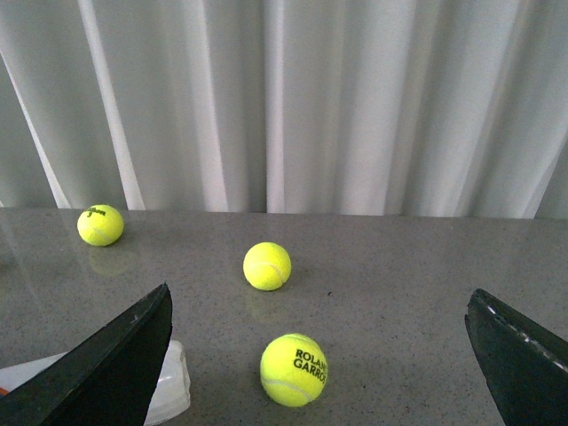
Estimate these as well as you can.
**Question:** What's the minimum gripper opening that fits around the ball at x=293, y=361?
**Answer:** I'd put it at 6.7 cm.

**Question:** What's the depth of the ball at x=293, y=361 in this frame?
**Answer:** 33.5 cm.

